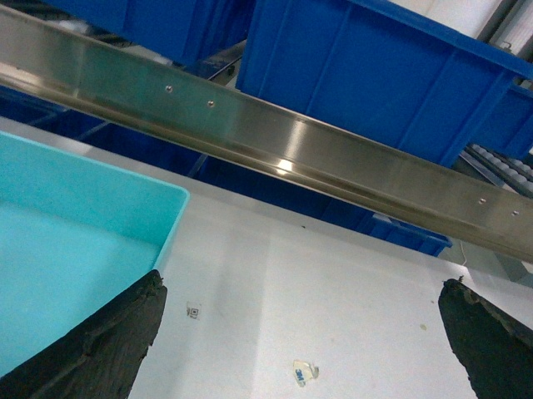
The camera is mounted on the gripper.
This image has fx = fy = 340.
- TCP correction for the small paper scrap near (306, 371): Right 3 centimetres, down 27 centimetres.
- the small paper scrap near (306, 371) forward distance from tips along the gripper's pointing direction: 15 centimetres.
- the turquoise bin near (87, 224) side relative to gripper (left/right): Left.
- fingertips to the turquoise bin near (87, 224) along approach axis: 26 centimetres.
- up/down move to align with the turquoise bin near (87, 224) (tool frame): Down 16 centimetres.
